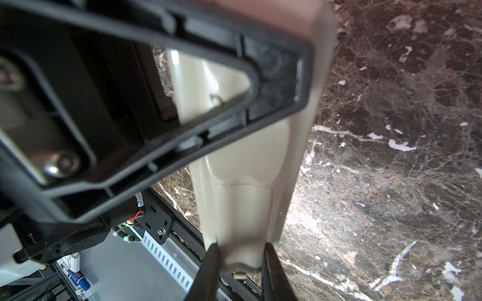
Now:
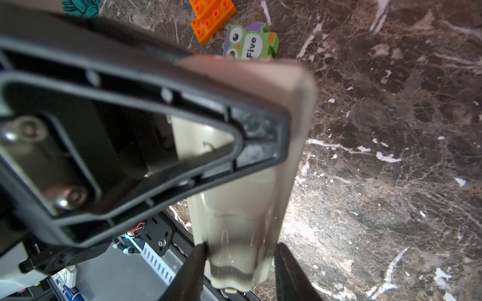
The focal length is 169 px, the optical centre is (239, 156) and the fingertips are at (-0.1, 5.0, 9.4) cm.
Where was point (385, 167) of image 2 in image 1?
[398, 156]
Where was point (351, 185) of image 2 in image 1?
[359, 176]
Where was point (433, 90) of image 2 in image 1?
[460, 69]
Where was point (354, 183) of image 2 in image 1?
[363, 173]
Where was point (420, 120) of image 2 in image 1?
[441, 104]
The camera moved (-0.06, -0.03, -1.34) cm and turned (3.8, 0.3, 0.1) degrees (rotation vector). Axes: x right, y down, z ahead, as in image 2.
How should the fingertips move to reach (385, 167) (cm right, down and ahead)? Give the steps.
Same point in image 1: (398, 156)
Lens distortion: small
With the camera's turn undone = (398, 156) rotated by (-3.8, -0.3, -0.1) degrees = (397, 167)
Disparity in x = 397 - 385 = 12 px
Pixels from centre = 397 - 239 = 158 px
Depth = (focal length * move right - pixels from centre * move ahead) / disparity = (169 * (-0.06) - 158 * (-1.34)) / 12 = (-10.14 - (-211.72)) / 12 = 201.58 / 12 = 16.8 cm
Right of the camera = (x - centre x) * depth / focal length = (385 - 239) * 16.8 / 169 = 14.5 cm
Down from the camera = (y - centre y) * depth / focal length = (167 - 156) * 16.8 / 169 = 1.1 cm
Offset = (right, down, depth) - fingertips = (14.5, 1.1, 16.8) - (-0.1, 5.0, 9.4) = (14.6, -3.9, 7.4) cm
Between the fingers? no
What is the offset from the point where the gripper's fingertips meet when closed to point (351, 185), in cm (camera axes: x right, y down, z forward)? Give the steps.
Same point in image 1: (359, 176)
Lens distortion: small
With the camera's turn undone = (359, 176) rotated by (-3.8, -0.3, -0.1) degrees = (359, 187)
Disparity in x = 359 - 351 = 8 px, too small to triangulate
Depth by eye: about 19.2 cm
Right of the camera = (x - centre x) * depth / focal length = (351 - 239) * 19.2 / 169 = 12.7 cm
Down from the camera = (y - centre y) * depth / focal length = (185 - 156) * 19.2 / 169 = 3.3 cm
Offset = (right, down, depth) - fingertips = (12.7, 3.3, 19.2) - (-0.1, 5.0, 9.4) = (12.8, -1.7, 9.8) cm
Between the fingers? no
